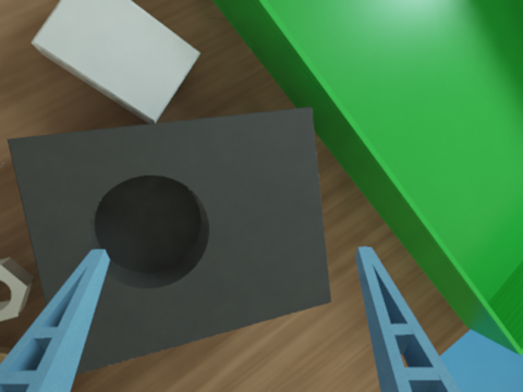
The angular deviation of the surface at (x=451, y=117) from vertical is 90 deg.
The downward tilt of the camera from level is 71 deg.
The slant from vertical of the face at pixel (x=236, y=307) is 90 deg.
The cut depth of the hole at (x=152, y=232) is 22 mm.
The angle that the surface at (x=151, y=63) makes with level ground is 0 deg.
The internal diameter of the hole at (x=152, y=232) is 48 mm.
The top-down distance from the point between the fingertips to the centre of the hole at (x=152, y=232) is 21 mm.
